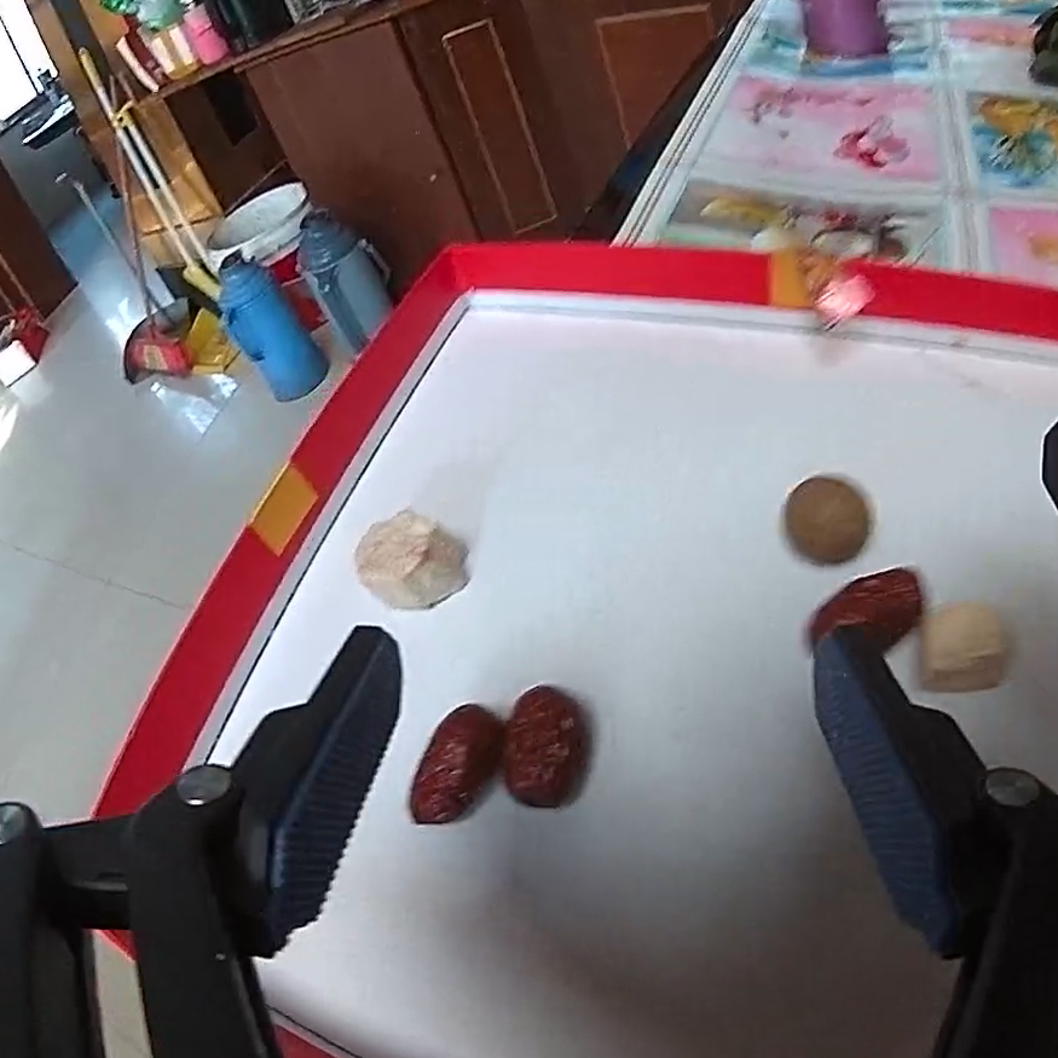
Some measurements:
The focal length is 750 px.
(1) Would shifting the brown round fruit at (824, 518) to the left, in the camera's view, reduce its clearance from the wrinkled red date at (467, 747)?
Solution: yes
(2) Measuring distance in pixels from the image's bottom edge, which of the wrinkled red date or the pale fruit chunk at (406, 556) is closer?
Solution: the wrinkled red date
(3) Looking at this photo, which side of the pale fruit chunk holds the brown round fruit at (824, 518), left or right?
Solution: right
